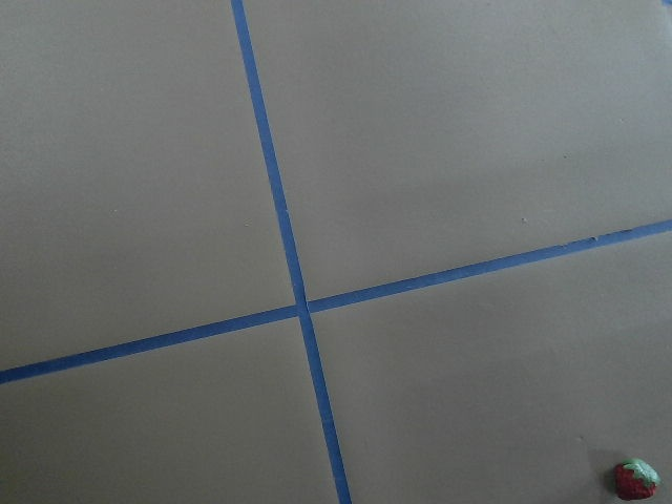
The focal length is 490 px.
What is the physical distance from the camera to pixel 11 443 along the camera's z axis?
37.9 cm

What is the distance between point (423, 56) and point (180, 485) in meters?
0.42

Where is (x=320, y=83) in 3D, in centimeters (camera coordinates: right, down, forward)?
(-1.4, -15.2, 43.3)

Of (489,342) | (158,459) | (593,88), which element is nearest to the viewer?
(158,459)

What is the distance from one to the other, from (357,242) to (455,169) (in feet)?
0.36

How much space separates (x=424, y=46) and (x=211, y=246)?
0.861 feet

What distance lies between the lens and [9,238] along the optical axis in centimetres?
39.7

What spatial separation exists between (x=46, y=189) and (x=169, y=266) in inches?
4.73

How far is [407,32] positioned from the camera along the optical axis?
0.45 meters

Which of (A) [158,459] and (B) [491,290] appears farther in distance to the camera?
(B) [491,290]

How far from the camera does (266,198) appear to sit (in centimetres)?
41.8

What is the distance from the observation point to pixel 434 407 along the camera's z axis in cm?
40.8

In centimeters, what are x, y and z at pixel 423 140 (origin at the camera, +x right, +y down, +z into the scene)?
(7.7, -10.2, 43.5)

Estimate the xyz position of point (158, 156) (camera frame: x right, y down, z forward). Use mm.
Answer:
(-152, -83, 414)

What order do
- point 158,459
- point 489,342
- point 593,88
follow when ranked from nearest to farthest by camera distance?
point 158,459
point 489,342
point 593,88

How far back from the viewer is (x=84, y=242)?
1.317 feet

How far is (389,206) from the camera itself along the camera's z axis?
42.5 centimetres

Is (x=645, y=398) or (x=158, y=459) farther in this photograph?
(x=645, y=398)

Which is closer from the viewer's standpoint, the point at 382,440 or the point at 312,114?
the point at 382,440

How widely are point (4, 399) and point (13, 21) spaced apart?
318 millimetres

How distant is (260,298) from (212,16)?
0.25 meters

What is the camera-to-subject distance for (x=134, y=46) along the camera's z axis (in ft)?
1.39

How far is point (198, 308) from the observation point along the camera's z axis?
1.320 ft
